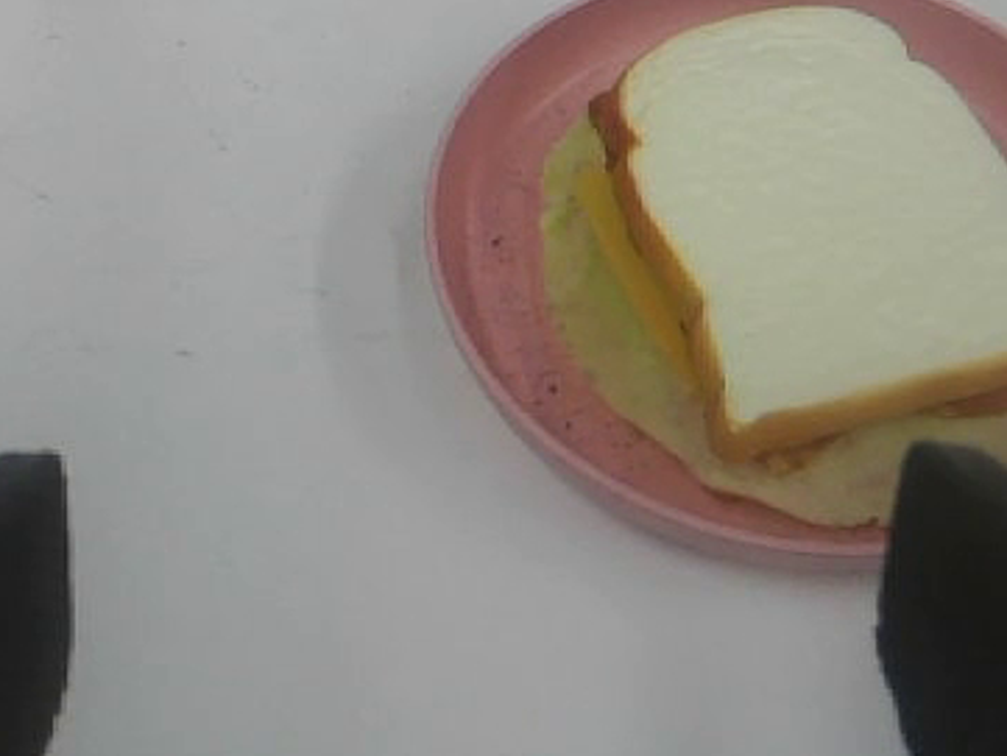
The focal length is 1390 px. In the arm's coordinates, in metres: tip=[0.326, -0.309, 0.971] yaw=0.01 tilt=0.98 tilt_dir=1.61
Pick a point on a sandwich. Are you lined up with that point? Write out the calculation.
Sandwich: at (841, 227)
Going straight down, the gripper lands: below the image
Error right in the image ≈ 0.094 m
Error up in the image ≈ 0.162 m
Image right, in the arm's axes = (cos(yaw), sin(yaw)) = (cos(0.01), sin(0.01)) = (1.000, 0.010)
Image up, in the arm's axes = (-sin(yaw), cos(yaw)) = (-0.010, 1.000)
Move = error right · image right + error up · image up = 0.094 · (1.000, 0.010) + 0.162 · (-0.010, 1.000) = (0.092, 0.163) m
Goal = tip + move = (0.326, -0.309) + (0.092, 0.163) = (0.418, -0.146) m
Length of the move = √(0.092² + 0.163²) = 0.187 m
Lined up (within 0.02 m)? 0.187 ≥ 0.02, so no
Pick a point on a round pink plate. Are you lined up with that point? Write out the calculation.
Round pink plate: at (492, 227)
Going straight down, the gripper lands: below the image
Error right in the image ≈ 0.000 m
Error up in the image ≈ 0.197 m
Image right, in the arm's axes = (cos(yaw), sin(yaw)) = (cos(0.01), sin(0.01)) = (1.000, 0.010)
Image up, in the arm's axes = (-sin(yaw), cos(yaw)) = (-0.010, 1.000)
Move = error right · image right + error up · image up = 0.000 · (1.000, 0.010) + 0.197 · (-0.010, 1.000) = (-0.002, 0.197) m
Goal = tip + move = (0.326, -0.309) + (-0.002, 0.197) = (0.324, -0.112) m
Length of the move = √((-0.002)² + 0.197²) = 0.197 m
Lined up (within 0.02 m)? 0.197 ≥ 0.02, so no
